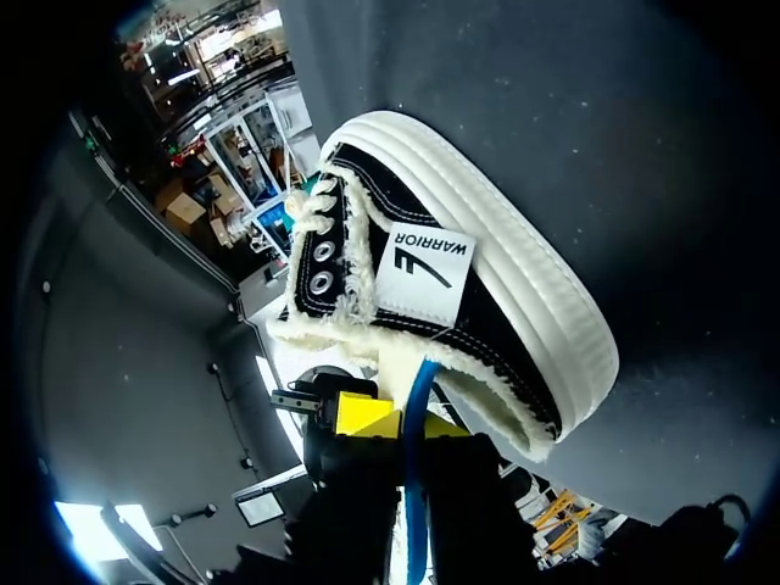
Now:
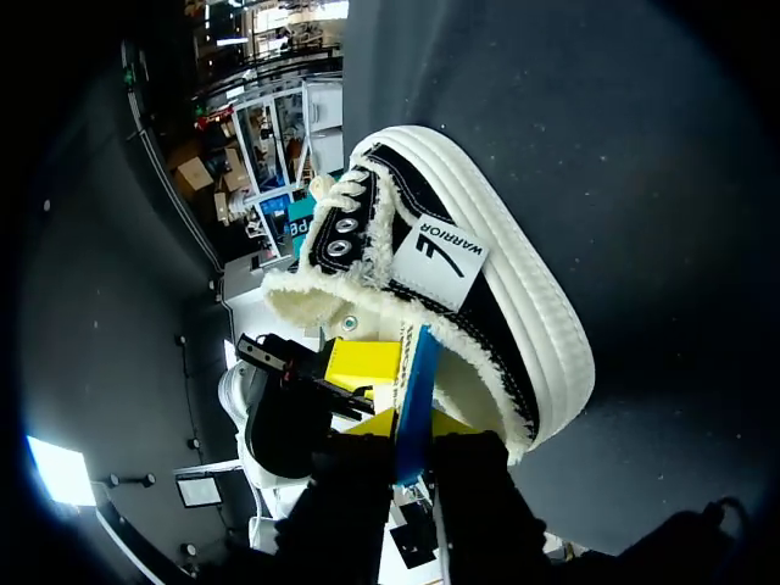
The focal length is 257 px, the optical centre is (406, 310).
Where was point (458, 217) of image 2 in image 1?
[437, 210]
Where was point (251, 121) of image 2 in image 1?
[226, 143]
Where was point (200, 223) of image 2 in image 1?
[204, 253]
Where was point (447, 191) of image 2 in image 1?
[420, 181]
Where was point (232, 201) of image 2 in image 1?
[229, 224]
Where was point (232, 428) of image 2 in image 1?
[281, 439]
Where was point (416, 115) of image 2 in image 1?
[372, 99]
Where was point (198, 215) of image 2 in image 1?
[200, 246]
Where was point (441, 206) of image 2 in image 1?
[416, 201]
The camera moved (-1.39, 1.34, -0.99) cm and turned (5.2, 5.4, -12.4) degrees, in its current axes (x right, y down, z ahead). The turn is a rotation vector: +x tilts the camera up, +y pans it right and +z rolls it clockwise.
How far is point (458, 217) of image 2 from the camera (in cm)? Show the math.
In image 1: (437, 210)
Lens distortion: small
Without the rotation = (437, 210) rotated by (-5.2, -5.4, 12.4) degrees = (430, 243)
Parallax in x = 430 − 458 = -28 px
Pixels from centre = 430 − 406 = 24 px
Depth = (focal length × move right − pixels from centre × move ahead) / parallax = (257 × (-1.39) − 24 × (-0.99)) / (-28) = (-357.23 − (-23.76)) / (-28) = -333.47 / (-28) = 11.9 cm
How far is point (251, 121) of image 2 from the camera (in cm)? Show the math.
In image 1: (226, 143)
Lens distortion: too large to triangulate
Depth by eye ≈ 158.5 cm
